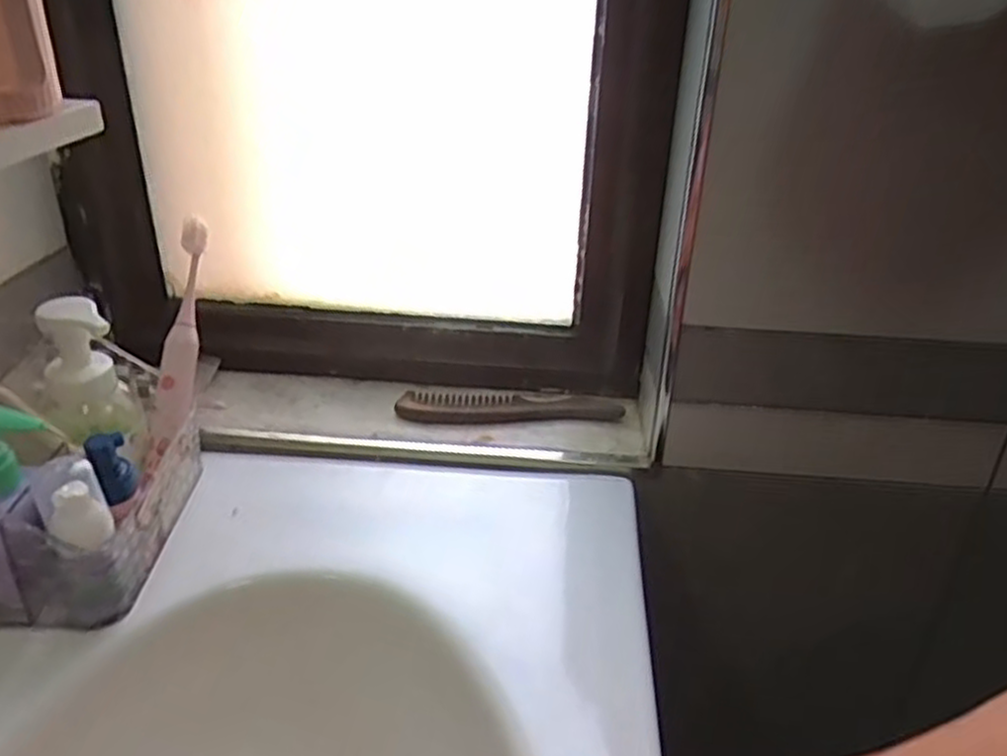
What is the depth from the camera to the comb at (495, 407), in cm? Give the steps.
Edges: (394, 407), (625, 410)
True size parallel to the image plane ~ 20.3 cm
Size in the image = sqrt((625 - 394)**2 + (410 - 407)**2) = 231 px
Focal length ~ 780 px
Depth = focal length * true size / size in the image = 780 * 20.3 / 231 = 68.5 cm
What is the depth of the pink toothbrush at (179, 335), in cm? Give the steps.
Edges: (197, 217), (155, 472)
True size parallel to the image plane ~ 19.4 cm
Size in the image = sqrt((197 - 155)**2 + (472 - 217)**2) = 258 px
Depth = focal length * true size / size in the image = 780 * 19.4 / 258 = 58.7 cm
